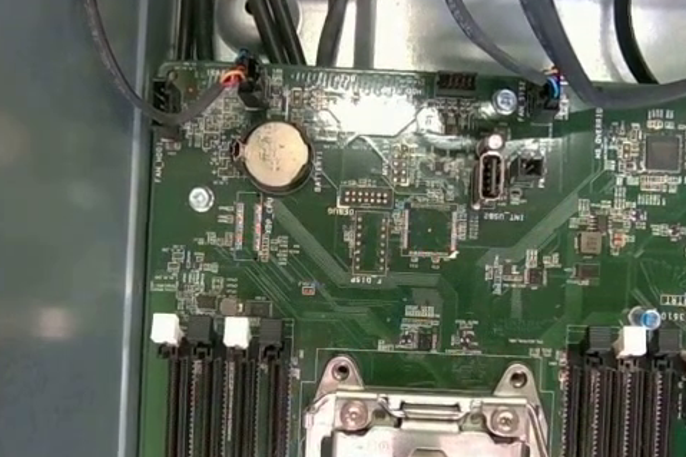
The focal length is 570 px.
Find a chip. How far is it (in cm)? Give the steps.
Position in the image: (662, 148)
Edges: (663, 135), (663, 171)
Size in pixels = 171 − 135 = 36 px
Actual size ≈ 1.1 cm
Distance = focal length × actual size ÷ size in pixels = 570 × 1.1 ÷ 36 = 17.4 cm
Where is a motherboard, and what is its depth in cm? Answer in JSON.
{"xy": [469, 291], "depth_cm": 18.0}
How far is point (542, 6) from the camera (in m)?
0.13
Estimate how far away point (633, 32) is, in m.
0.19
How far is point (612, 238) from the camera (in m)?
0.18
